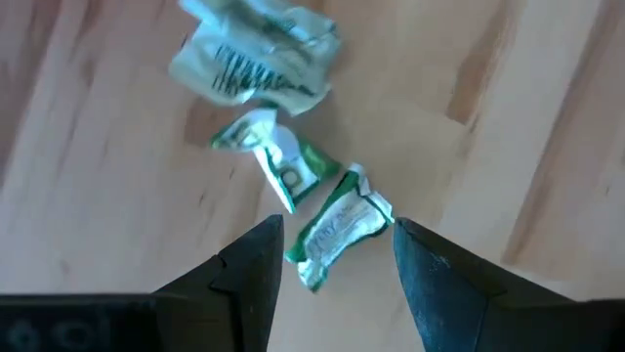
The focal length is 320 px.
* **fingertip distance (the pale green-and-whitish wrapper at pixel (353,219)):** 26 mm
